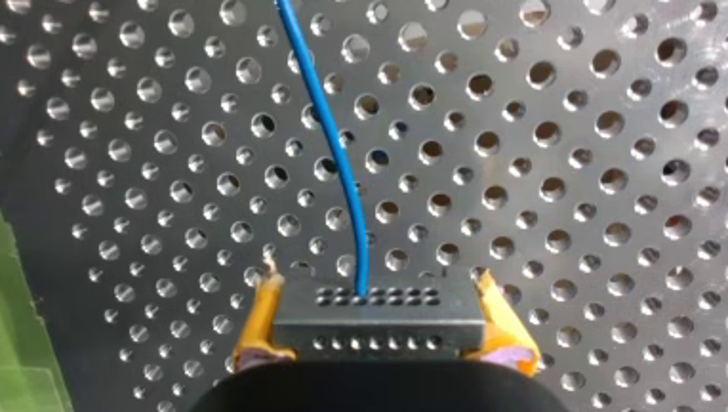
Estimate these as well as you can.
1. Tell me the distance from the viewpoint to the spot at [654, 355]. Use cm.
Roughly 22.1cm from the viewpoint.
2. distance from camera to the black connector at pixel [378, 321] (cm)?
I'd say 11.0cm.
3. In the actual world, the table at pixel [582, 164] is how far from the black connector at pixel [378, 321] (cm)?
That's roughly 12.3cm.
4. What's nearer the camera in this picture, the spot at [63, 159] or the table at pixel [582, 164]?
Going with the table at pixel [582, 164].
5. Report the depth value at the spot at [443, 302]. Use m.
0.115m.
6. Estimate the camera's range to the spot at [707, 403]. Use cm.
About 22.2cm from the camera.
